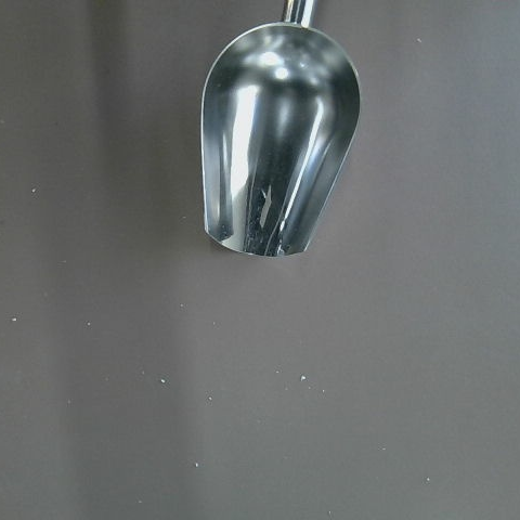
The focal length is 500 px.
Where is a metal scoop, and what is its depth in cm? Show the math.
Position in the image: (281, 134)
Edges: (280, 22), (280, 256)
Apparent size = 256 - 22 = 234 px
True size: about 14.5 cm
Distance = focal length * true size / apparent size = 500 * 14.5 / 234 = 31.0 cm
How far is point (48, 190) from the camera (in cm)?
35.8
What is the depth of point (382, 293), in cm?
35.8
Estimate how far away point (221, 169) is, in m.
0.325
